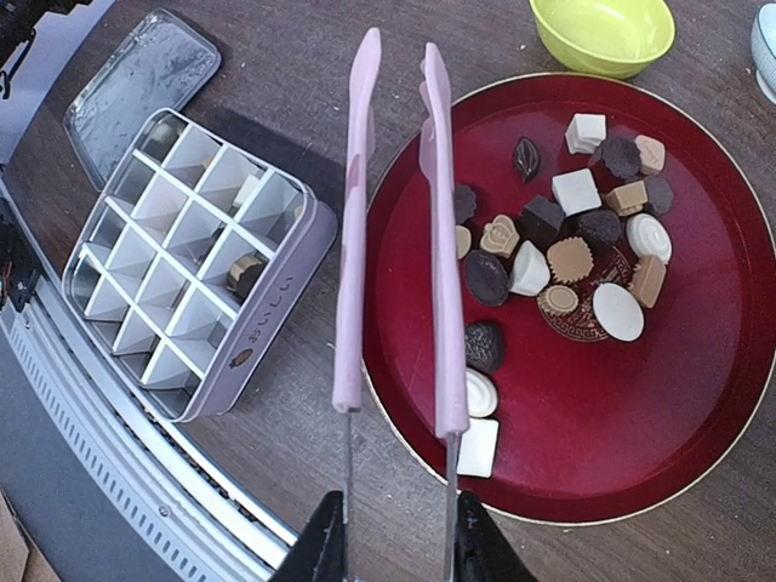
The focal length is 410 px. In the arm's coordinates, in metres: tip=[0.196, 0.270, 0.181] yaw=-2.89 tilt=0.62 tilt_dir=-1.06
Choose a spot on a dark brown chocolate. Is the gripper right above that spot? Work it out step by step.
Dark brown chocolate: at (486, 273)
Where the gripper would land: (447, 418)
Gap right in the image ≈ 0.028 m
Gap up in the image ≈ 0.090 m
Image right, in the arm's axes = (cos(yaw), sin(yaw)) = (cos(-2.89), sin(-2.89)) = (-0.969, -0.249)
Image up, in the arm's axes = (-sin(yaw), cos(yaw)) = (0.249, -0.969)
Move = gap right · image right + gap up · image up = 0.028 · (-0.969, -0.249) + 0.090 · (0.249, -0.969) = (-0.005, -0.094) m
Target = tip + move = (0.196, 0.270) + (-0.005, -0.094) = (0.191, 0.176) m
Distance to move = √((-0.005)² + (-0.094)²) = 0.094 m
Lined up (within 0.02 m)? 0.094 ≥ 0.02, so no
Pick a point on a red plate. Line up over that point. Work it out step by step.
Red plate: at (612, 424)
Where the gripper would land: (447, 418)
Gap right in the image ≈ 0.111 m
Gap up in the image ≈ -0.012 m
Image right, in the arm's axes = (cos(yaw), sin(yaw)) = (cos(-2.89), sin(-2.89)) = (-0.969, -0.249)
Image up, in the arm's axes = (-sin(yaw), cos(yaw)) = (0.249, -0.969)
Move = gap right · image right + gap up · image up = 0.111 · (-0.969, -0.249) + (-0.012) · (0.249, -0.969) = (-0.111, -0.016) m
Target = tip + move = (0.196, 0.270) + (-0.111, -0.016) = (0.085, 0.254) m
Distance to move = √((-0.111)² + (-0.016)²) = 0.112 m
Lined up already (within 0.02 m)? 0.112 ≥ 0.02, so no
